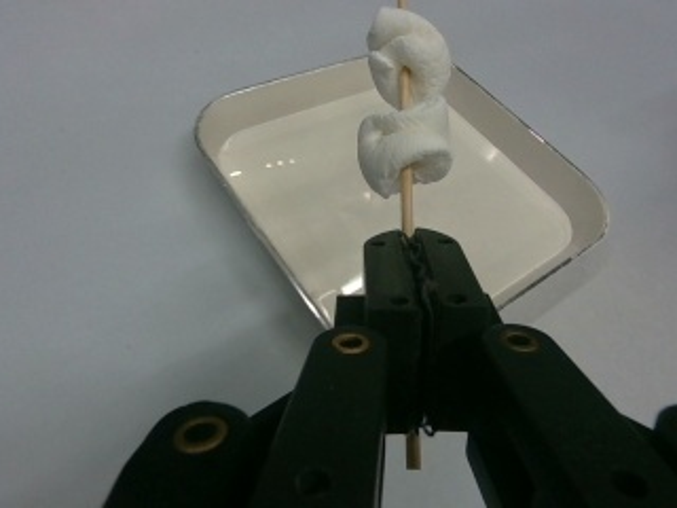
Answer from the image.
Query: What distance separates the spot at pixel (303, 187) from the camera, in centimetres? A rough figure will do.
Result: about 21 cm
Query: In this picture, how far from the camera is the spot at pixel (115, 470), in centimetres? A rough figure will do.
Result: about 14 cm
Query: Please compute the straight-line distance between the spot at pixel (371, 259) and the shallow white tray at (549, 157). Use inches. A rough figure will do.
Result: about 7 in
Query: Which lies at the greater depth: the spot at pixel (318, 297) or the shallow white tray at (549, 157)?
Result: the shallow white tray at (549, 157)
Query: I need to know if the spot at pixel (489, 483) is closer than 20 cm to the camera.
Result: yes
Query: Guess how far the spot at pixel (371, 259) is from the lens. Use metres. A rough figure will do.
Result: about 0.10 m
